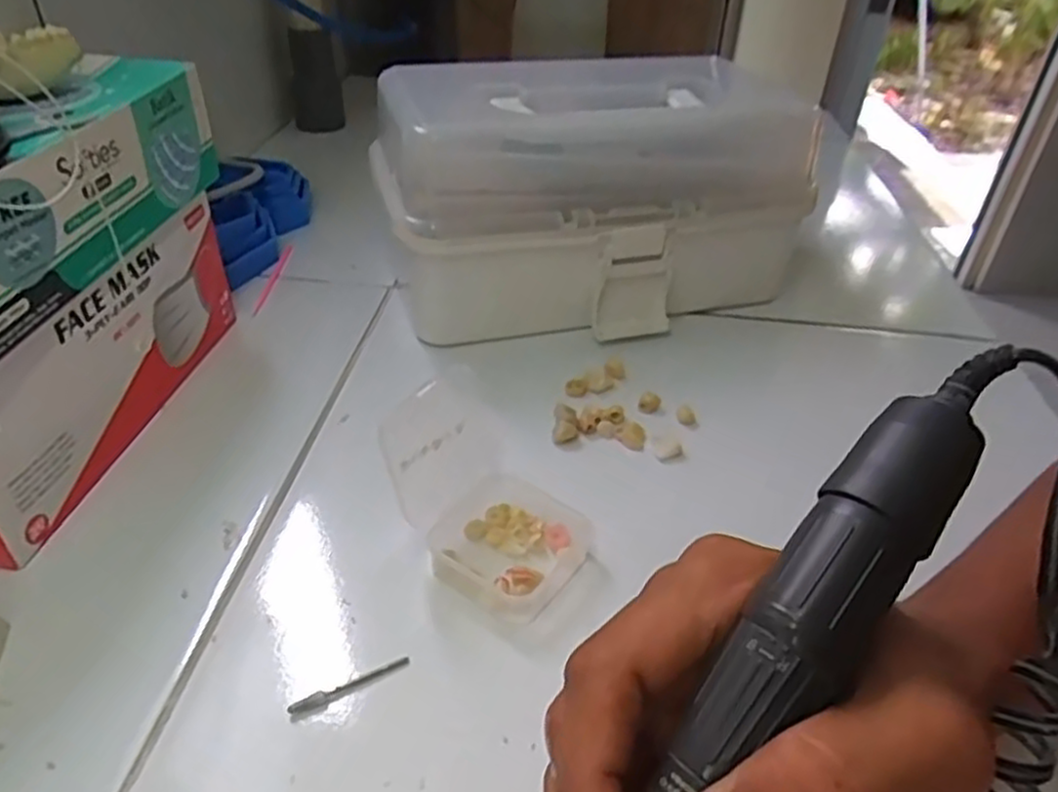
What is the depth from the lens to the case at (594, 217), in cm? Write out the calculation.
Edge pixels: (384, 206), (817, 192)
Physical span across the view ~ 27.7 cm
Span in pixels = sqrt((817 - 384)**2 + (206 - 192)**2) = 433 px
Focal length ~ 730 px
Distance from the camera = focal length * physical span / span in pixels = 730 * 27.7 / 433 = 46.7 cm
